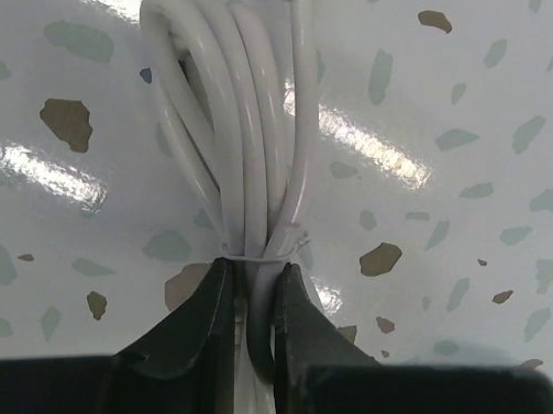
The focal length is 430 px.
1. Camera distance of the surface at x=424, y=145? (in centimetres) Use a full sentence.
The distance between the lens and the surface at x=424, y=145 is 16.8 centimeters.
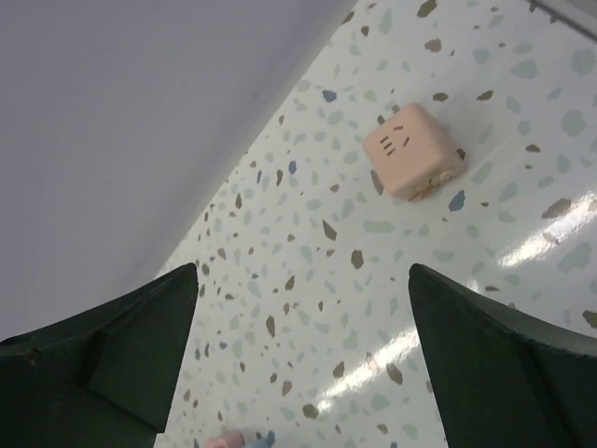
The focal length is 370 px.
2. Camera distance of the surface at x=552, y=229? (in centimetres) Use a full sentence.
The distance between the lens and the surface at x=552, y=229 is 27.3 centimeters.
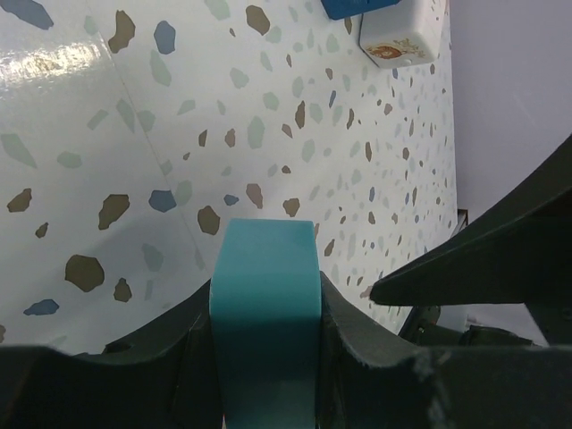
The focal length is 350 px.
3. Camera distance of the surface at x=548, y=292? (in centimetres) Use a full sentence.
The distance between the lens and the surface at x=548, y=292 is 15.3 centimeters.
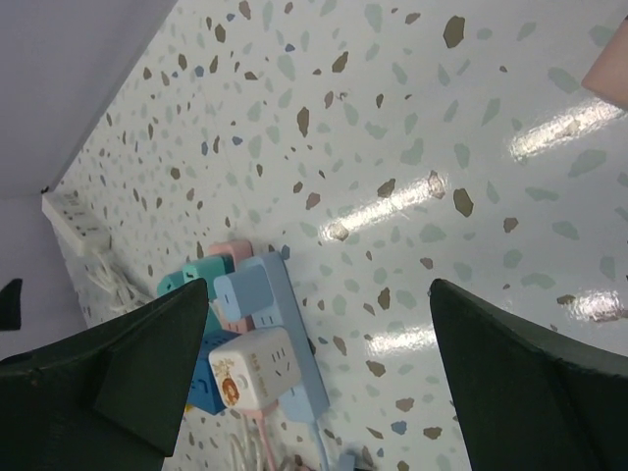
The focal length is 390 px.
4. Camera distance of the surface at x=531, y=190? (in centimetres) Use a full sentence.
The distance between the lens and the surface at x=531, y=190 is 24.2 centimeters.
